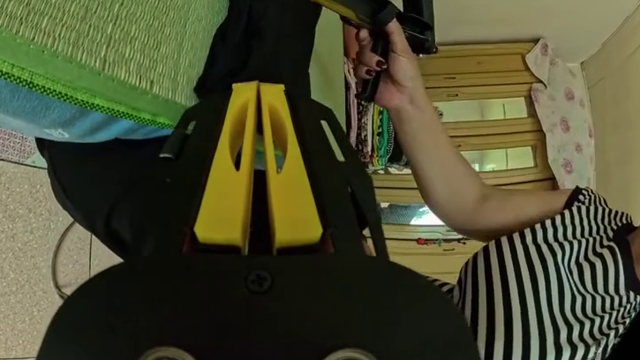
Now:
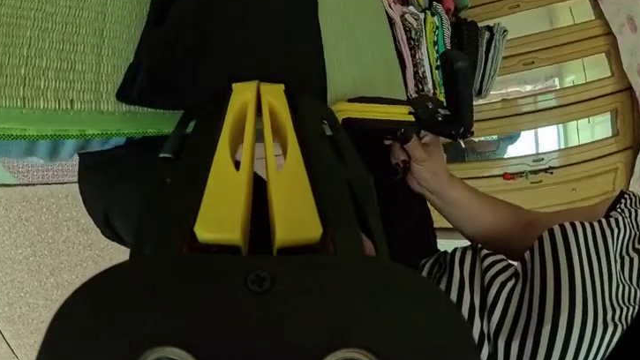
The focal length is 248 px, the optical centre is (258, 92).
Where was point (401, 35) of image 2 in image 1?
[352, 100]
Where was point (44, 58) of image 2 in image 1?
[134, 26]
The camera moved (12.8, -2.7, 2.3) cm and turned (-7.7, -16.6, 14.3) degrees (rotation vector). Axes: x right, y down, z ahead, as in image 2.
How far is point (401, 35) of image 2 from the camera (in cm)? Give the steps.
In image 1: (352, 100)
Lens distortion: too large to triangulate
Depth by eye ≈ 97.3 cm
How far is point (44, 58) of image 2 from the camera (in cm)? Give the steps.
In image 1: (134, 26)
Lens distortion: too large to triangulate
Depth by eye ≈ 16.5 cm
